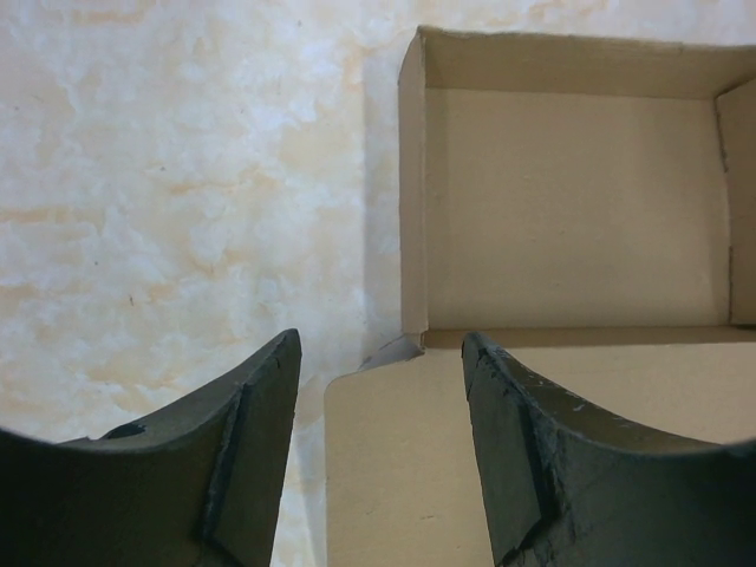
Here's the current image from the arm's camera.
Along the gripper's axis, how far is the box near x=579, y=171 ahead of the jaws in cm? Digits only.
21

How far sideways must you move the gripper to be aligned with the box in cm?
right by 14

